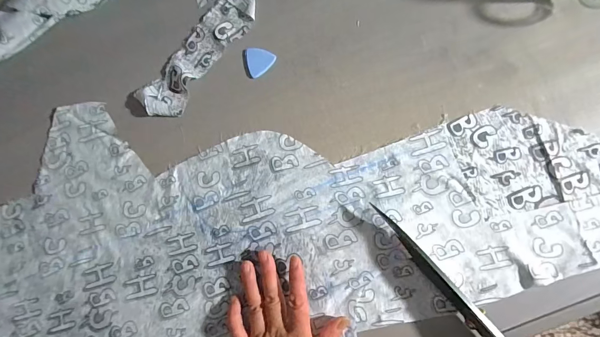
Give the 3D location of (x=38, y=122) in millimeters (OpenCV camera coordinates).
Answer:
(-401, -70, 528)

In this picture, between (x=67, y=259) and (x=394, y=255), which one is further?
(x=67, y=259)

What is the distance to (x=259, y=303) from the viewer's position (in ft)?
1.239

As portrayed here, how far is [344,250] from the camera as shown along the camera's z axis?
388mm

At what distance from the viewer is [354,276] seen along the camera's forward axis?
1.266 feet

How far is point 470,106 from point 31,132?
0.631 metres

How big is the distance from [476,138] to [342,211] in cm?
17.2

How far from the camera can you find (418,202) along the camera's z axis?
15.16 inches

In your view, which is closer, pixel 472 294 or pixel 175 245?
pixel 472 294

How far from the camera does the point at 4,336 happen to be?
1.379ft

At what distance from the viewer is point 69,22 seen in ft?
1.542

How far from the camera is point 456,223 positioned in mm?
380

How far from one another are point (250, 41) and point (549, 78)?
35.1 centimetres

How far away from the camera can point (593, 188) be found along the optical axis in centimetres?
37.1

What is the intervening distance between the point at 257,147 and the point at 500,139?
0.278m

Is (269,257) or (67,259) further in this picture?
(67,259)

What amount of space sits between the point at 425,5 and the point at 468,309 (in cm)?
34.3

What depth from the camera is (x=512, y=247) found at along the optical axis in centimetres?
37.1

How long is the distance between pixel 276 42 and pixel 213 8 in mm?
98

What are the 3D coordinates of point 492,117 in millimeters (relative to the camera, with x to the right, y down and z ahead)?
(218, -58, 389)

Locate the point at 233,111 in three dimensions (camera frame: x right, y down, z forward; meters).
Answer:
(-0.082, -0.070, 0.424)
